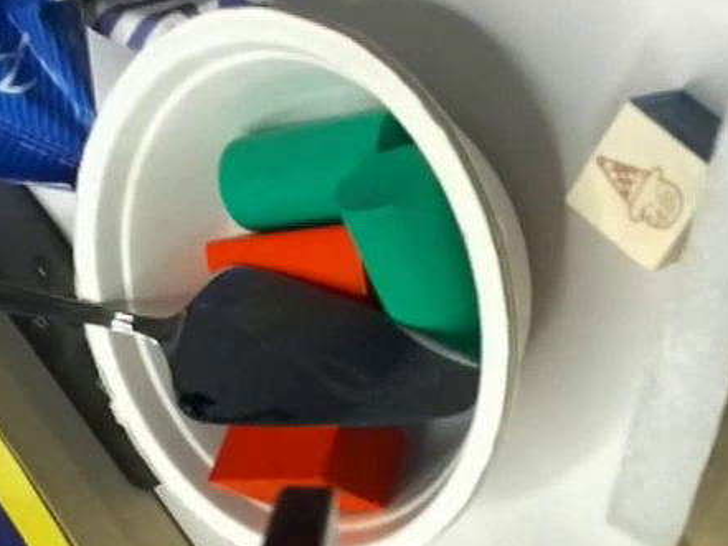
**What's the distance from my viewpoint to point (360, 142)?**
33.3 cm

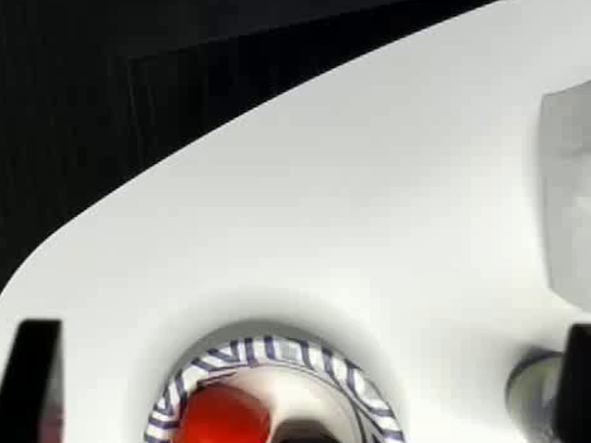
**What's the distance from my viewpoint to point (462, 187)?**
55.6 cm

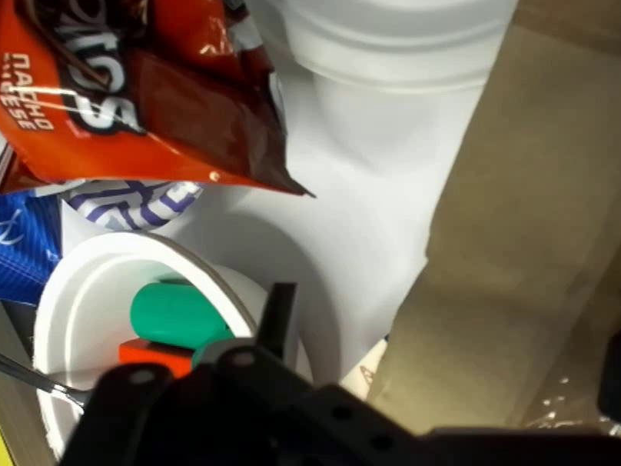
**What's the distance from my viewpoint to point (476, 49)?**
19.3 cm

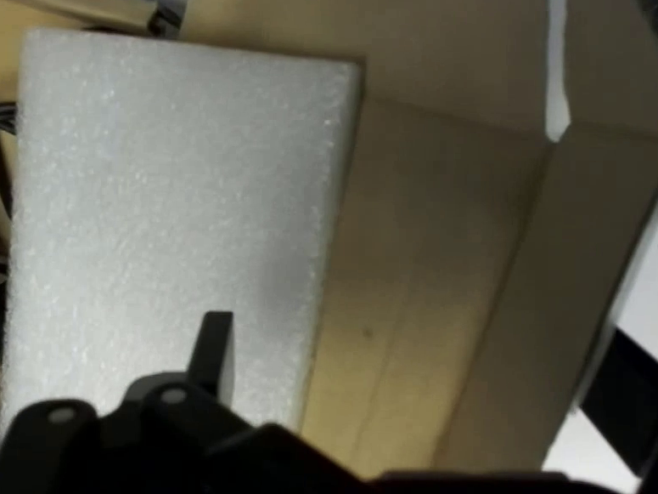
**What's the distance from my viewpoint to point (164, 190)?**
18.5 cm

